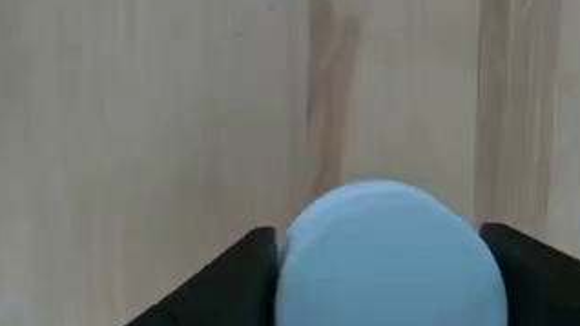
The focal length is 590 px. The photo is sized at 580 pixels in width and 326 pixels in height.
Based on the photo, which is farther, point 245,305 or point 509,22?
point 509,22

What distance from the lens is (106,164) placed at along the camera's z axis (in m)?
0.156

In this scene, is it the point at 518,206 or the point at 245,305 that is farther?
the point at 518,206

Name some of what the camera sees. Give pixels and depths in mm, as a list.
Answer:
- small white pill bottle [391, 303]: 86 mm

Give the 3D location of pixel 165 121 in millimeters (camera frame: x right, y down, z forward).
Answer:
(-33, -11, 156)

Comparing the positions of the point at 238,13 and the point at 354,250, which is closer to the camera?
the point at 354,250

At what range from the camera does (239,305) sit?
0.078 m

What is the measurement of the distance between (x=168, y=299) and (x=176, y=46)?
93 mm

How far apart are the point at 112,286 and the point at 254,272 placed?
3.33 inches

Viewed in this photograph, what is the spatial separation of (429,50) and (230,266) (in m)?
0.097

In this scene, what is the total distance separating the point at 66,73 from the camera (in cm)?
15.4

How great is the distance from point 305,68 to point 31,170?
0.248 ft

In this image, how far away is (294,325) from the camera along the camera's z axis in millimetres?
87

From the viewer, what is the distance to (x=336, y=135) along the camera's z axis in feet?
0.523

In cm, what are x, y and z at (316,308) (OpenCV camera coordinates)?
(0.4, 2.1, 8.7)

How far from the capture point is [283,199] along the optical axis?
15.9 cm

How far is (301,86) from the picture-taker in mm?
158

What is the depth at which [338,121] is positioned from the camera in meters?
0.159
